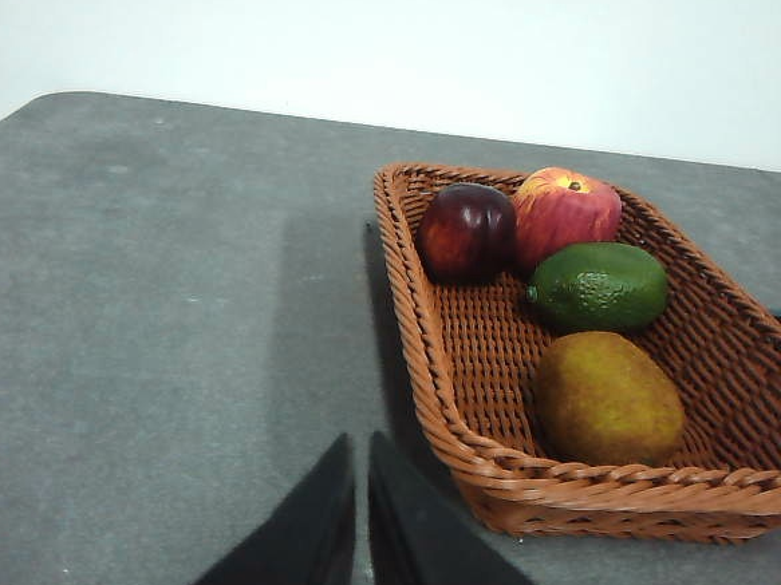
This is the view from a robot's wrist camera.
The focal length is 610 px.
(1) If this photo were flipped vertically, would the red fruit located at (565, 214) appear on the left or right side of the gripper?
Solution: right
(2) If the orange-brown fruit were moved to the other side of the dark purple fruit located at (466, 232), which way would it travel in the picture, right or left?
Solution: left
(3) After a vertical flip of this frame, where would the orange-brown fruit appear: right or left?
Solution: right
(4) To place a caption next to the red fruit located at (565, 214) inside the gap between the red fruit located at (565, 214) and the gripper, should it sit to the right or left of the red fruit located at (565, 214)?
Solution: left
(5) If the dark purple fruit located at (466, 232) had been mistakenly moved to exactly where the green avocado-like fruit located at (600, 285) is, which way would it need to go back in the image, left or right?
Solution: left
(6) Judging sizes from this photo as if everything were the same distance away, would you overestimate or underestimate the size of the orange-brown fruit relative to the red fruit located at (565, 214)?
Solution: overestimate
